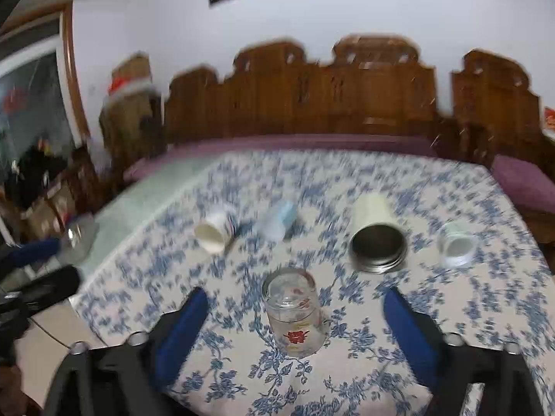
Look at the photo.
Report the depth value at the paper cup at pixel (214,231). About 413 mm.
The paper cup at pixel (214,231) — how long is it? About 100 mm.
